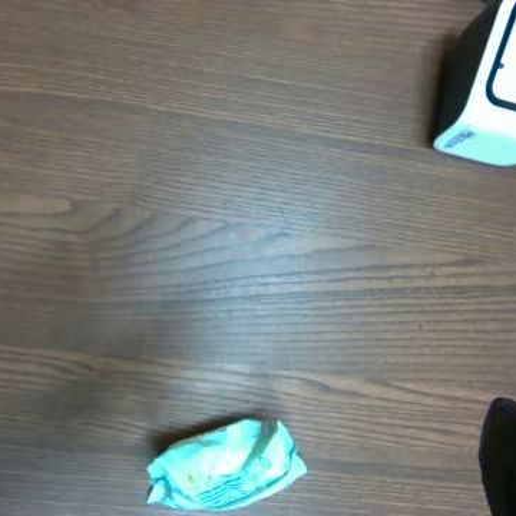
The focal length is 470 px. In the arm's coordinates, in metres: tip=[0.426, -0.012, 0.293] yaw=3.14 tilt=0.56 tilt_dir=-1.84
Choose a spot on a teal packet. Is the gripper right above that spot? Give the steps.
Teal packet: at (224, 467)
Spot straight below the gripper: (169, 329)
Gap right in the image ~ 0.040 m
Gap up in the image ~ -0.101 m
Image right, in the arm's axes = (cos(yaw), sin(yaw)) = (cos(3.14), sin(3.14)) = (-1.000, 0.002)
Image up, in the arm's axes = (-sin(yaw), cos(yaw)) = (-0.002, -1.000)
Move = gap right * image right + gap up * image up = 0.040 * (-1.000, 0.002) + (-0.101) * (-0.002, -1.000) = (-0.040, 0.101) m
New position = tip + move = (0.426, -0.012) + (-0.040, 0.101) = (0.386, 0.089) m
Distance to move = sqrt((-0.040)**2 + 0.101**2) = 0.109 m
Lined up (within 0.02 m)? 0.109 >= 0.02, so no
